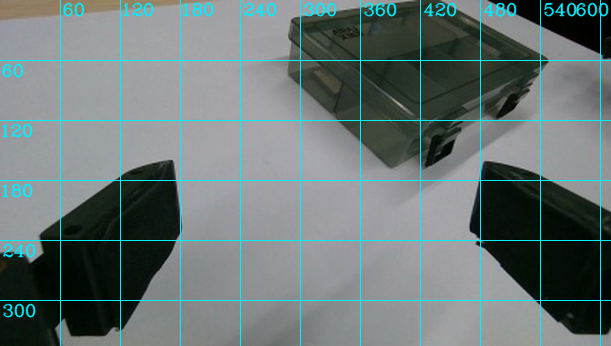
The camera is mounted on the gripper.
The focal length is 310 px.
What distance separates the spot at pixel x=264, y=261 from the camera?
15.5 cm
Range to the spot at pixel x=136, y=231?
7.0 cm
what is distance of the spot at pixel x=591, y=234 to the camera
6.2 cm
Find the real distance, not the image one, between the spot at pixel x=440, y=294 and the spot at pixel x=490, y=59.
21.4 cm
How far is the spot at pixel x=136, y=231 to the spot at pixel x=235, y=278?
8.6 cm
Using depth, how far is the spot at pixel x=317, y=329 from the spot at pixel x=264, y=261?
4.0 cm
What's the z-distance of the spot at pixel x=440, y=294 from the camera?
16.0 cm
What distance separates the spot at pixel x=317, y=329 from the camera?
13.8 cm
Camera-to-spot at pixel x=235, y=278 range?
14.7 cm
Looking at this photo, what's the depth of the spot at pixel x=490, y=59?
26.8 cm
